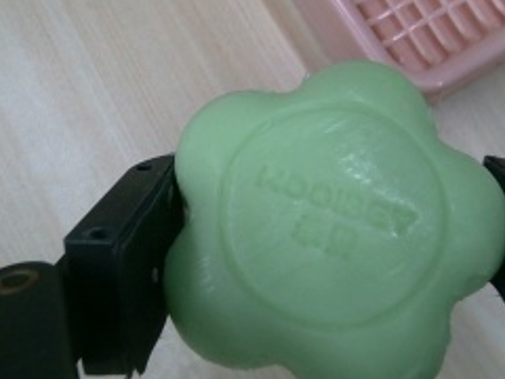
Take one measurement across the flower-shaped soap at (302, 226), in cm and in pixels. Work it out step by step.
Physical size ~ 5.3 cm
Edge pixels: (190, 215), (504, 247)
Size in pixels = sqrt((504 - 190)**2 + (247 - 215)**2) = 316 px
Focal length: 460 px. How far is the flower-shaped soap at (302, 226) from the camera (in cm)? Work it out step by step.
Distance from the camera = focal length * physical size / size in pixels = 460 * 5.3 / 316 = 7.7 cm
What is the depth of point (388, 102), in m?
0.076
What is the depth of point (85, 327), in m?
0.068
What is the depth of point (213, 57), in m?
0.187
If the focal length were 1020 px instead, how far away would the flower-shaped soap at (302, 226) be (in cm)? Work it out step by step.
Distance from the camera = focal length * physical size / size in pixels = 1020 * 5.3 / 316 = 17.1 cm
